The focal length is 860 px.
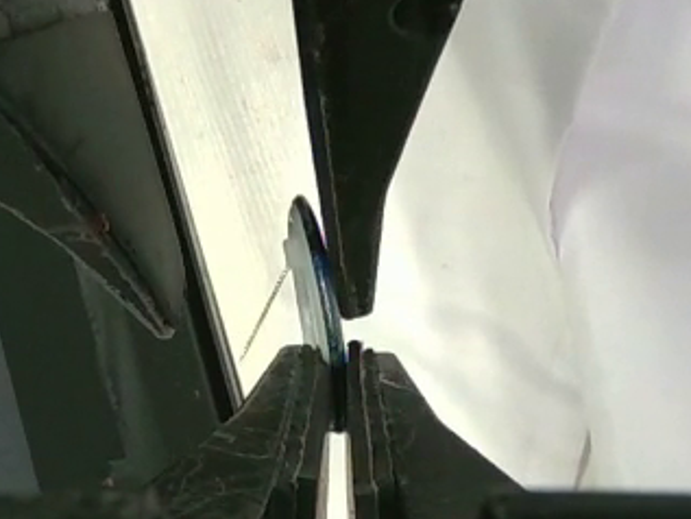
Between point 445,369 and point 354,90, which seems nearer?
point 354,90

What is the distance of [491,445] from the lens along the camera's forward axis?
34.0cm

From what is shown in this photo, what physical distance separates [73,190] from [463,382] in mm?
248

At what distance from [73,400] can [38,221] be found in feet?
1.153

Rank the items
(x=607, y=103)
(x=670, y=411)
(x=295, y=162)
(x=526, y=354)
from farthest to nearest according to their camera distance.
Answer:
(x=295, y=162) → (x=526, y=354) → (x=670, y=411) → (x=607, y=103)

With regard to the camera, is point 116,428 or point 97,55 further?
point 116,428

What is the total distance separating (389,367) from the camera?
129 millimetres

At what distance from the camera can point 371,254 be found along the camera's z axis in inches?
5.52

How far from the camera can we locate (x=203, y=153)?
1.303 ft

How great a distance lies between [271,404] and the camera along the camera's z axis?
110 mm

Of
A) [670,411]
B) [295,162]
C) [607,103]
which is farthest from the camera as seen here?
[295,162]

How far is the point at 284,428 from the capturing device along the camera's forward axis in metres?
0.101

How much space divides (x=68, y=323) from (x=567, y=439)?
260 mm

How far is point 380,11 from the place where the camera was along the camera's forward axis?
92 millimetres

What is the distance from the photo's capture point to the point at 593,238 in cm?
28.2

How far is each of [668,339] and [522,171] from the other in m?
0.081

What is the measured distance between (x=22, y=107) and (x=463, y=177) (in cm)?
24.8

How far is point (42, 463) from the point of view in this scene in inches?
18.41

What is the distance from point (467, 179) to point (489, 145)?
0.053ft

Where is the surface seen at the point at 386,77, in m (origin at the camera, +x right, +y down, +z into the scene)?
(0.005, -0.022, 0.103)

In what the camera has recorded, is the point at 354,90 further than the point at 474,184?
No

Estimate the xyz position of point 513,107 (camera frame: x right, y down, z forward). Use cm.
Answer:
(6.3, -5.7, 32.0)

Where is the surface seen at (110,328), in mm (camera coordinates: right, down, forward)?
(-118, 34, 433)
